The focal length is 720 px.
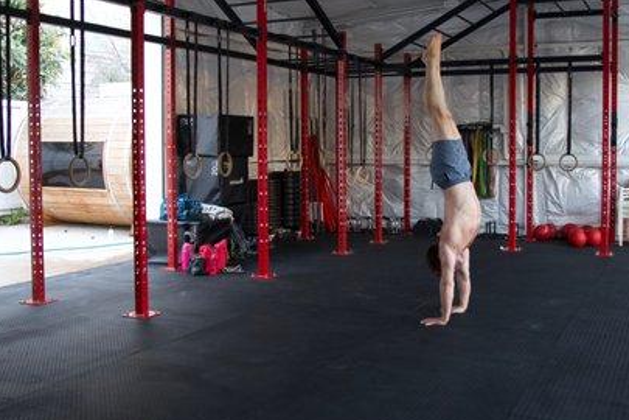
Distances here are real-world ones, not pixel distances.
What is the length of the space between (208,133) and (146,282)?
3.05 m

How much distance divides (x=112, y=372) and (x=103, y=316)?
1.36 metres

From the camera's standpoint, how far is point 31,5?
5379 millimetres

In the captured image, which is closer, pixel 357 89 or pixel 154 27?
pixel 154 27

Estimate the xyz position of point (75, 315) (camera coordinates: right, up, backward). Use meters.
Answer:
(-1.71, -0.75, -5.33)

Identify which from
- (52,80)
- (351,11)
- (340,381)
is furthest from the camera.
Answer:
(52,80)

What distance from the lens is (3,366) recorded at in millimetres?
4115

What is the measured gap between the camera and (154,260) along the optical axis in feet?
24.7

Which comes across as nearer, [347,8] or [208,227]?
[208,227]

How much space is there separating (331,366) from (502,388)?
941 millimetres

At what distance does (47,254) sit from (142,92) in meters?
4.22

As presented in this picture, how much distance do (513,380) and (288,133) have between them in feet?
22.0

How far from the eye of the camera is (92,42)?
18583 mm

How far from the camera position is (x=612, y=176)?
8359 millimetres

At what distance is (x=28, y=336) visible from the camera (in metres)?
4.75

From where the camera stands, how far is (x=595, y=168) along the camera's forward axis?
361 inches

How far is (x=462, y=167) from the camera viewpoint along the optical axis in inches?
186

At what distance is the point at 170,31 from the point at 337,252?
3.00 metres

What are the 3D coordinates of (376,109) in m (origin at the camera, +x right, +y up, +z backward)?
(0.78, 1.26, -8.96)

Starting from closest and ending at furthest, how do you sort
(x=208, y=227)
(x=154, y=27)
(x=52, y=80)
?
1. (x=208, y=227)
2. (x=154, y=27)
3. (x=52, y=80)

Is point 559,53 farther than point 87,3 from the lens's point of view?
No

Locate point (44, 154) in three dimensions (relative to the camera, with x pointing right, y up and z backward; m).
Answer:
(-3.83, 0.79, -10.47)

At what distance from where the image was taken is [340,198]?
310 inches
